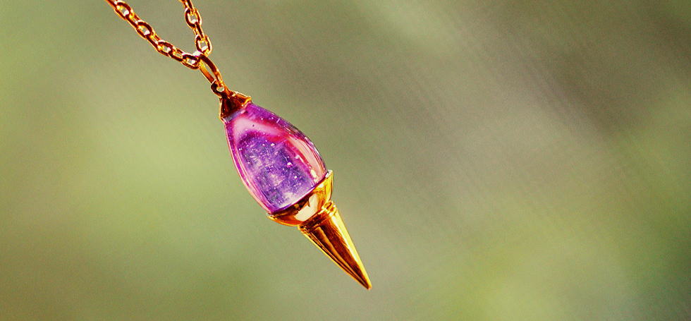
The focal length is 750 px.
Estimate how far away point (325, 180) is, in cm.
11.5
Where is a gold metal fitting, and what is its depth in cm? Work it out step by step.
Location: (325, 228)
Endpoints: (302, 197), (370, 288)
Apparent size = sqrt((370 - 302)**2 + (288 - 197)**2) = 114 px
Actual size ~ 1.8 cm
Distance = focal length * actual size / apparent size = 750 * 1.8 / 114 = 11.8 cm
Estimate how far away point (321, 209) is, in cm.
11.7
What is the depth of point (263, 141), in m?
0.115
